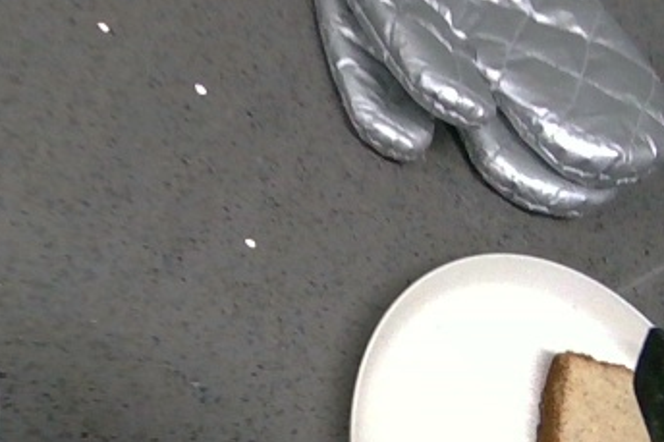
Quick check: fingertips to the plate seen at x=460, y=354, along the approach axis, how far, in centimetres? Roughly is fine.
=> 19 centimetres
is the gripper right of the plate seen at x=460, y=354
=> no
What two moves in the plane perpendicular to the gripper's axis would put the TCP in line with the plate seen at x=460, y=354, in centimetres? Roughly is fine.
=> 9 centimetres right / 16 centimetres down
